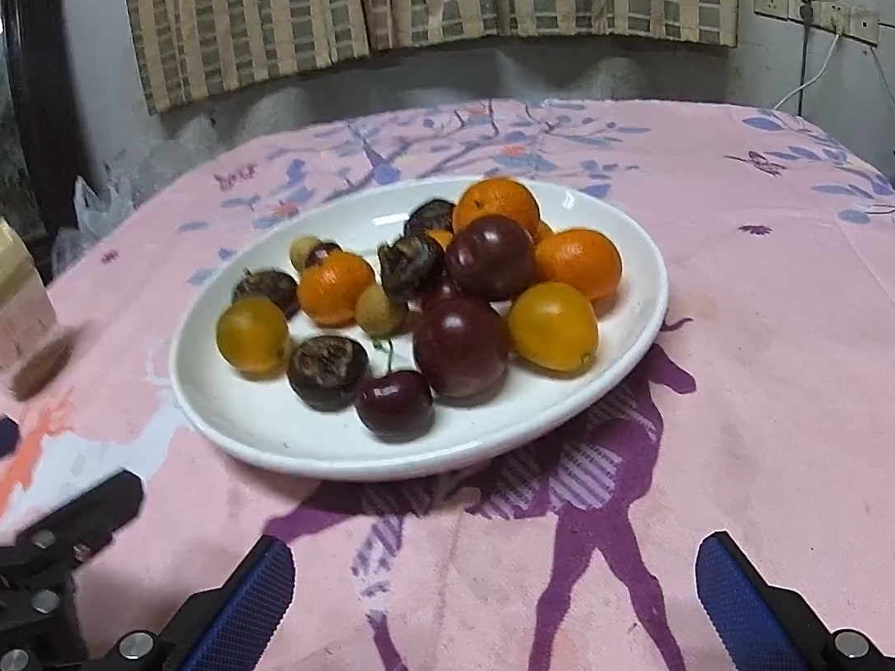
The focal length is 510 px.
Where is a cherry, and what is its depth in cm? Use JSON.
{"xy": [394, 405], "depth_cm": 18.9}
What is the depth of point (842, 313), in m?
0.243
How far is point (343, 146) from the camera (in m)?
0.545
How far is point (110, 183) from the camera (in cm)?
101.7
